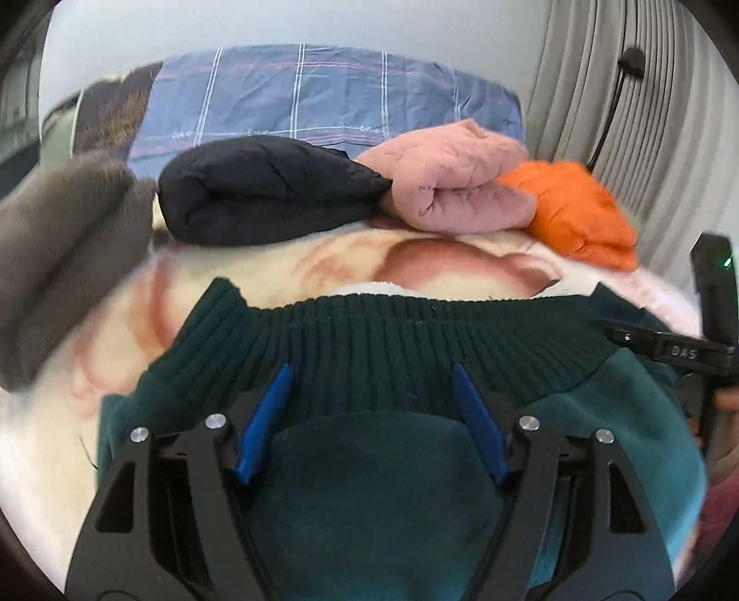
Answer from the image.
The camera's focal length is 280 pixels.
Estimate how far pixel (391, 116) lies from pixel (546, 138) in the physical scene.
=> It comes to 97.6 centimetres.
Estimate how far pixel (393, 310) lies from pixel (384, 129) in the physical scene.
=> It comes to 89.5 centimetres.
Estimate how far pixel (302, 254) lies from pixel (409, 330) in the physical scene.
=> It comes to 13.2 centimetres.
